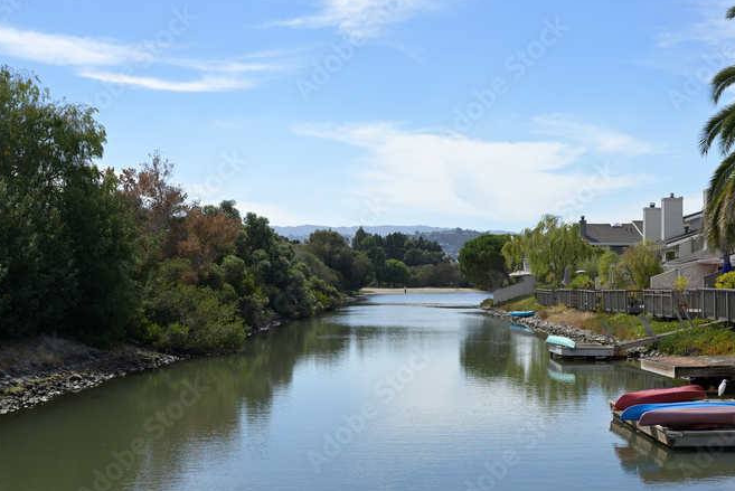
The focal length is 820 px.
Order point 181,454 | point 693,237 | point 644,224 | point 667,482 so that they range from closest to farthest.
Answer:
point 667,482 < point 181,454 < point 693,237 < point 644,224

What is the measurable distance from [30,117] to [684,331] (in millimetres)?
27562

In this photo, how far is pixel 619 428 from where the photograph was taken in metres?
20.8

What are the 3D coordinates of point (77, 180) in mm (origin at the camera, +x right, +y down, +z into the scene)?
(-11746, -2625, 34460)

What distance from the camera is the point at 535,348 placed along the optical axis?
1789 inches

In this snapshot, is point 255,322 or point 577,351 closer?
point 577,351

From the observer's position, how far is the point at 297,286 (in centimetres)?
7629

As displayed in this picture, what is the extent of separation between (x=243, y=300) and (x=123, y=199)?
1434cm

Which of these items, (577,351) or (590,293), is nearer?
(577,351)

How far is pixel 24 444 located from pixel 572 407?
15.2 metres

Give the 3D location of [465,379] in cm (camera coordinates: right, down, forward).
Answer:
(393, 535, 3239)

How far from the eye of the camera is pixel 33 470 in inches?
698

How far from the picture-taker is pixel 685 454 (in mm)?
17417

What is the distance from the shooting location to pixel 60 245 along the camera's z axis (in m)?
32.0

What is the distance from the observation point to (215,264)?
184ft

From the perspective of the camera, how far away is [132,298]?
35775 mm

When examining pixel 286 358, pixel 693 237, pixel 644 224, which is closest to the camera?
pixel 286 358

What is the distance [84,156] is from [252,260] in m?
33.7

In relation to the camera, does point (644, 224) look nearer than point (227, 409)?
No

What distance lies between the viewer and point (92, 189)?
1367 inches

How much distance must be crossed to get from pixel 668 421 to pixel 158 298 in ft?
91.2

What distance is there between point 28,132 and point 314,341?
24112 mm

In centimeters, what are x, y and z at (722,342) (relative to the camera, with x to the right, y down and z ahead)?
(1306, 359, 2935)
